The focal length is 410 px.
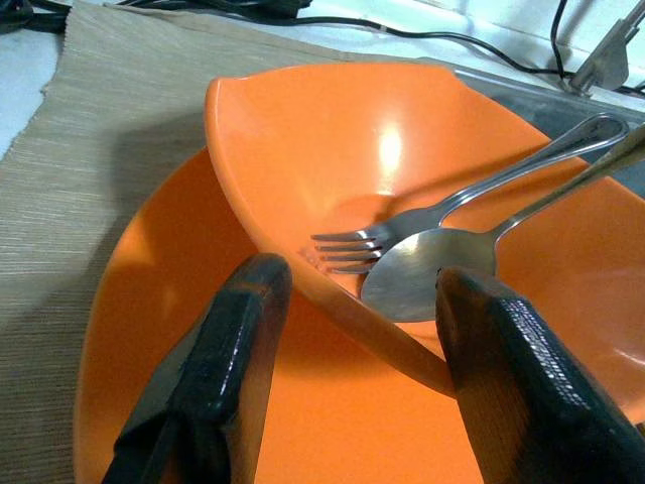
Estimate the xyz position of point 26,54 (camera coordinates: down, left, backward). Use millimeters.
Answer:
(-110, 176, -240)

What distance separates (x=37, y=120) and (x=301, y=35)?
0.850 ft

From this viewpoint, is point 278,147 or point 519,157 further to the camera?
point 519,157

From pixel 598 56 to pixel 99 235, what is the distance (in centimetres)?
57.6

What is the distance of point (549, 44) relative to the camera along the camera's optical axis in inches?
21.30

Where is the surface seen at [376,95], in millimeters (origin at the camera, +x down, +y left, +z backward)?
(-74, -25, -206)

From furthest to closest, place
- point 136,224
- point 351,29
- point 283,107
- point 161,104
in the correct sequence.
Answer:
point 351,29 > point 161,104 > point 283,107 > point 136,224

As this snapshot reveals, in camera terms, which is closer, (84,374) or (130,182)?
(84,374)

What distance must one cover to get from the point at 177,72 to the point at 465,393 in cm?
25.9

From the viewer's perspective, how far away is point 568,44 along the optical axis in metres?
0.552

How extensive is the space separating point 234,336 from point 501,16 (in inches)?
22.87

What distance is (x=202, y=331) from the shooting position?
68 millimetres

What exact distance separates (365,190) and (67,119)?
15.5 cm

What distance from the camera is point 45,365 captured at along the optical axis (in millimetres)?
123

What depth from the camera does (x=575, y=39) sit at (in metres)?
0.549

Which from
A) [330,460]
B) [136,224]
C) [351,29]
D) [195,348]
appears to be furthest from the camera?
[351,29]

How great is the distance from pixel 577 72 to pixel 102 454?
0.634 metres

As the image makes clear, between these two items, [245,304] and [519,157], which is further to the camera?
[519,157]

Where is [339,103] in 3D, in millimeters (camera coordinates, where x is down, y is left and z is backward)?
(-67, -6, -196)

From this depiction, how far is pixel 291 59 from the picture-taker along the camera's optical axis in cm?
33.2

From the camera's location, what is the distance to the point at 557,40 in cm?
54.8

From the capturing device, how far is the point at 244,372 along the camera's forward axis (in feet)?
0.204

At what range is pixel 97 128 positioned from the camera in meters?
0.207
